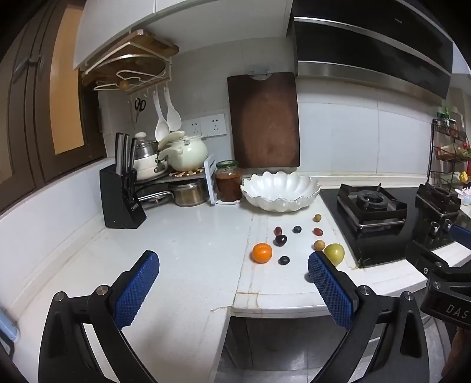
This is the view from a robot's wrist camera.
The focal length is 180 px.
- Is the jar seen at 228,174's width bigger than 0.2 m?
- Nope.
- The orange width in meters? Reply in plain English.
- Looks like 0.043 m.
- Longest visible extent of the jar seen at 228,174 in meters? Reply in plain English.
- Roughly 0.154 m at its longest.
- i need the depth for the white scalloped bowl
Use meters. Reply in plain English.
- I'd say 0.699 m.
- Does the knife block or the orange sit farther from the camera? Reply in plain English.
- Probably the knife block.
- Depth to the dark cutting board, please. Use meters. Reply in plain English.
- Roughly 0.625 m.
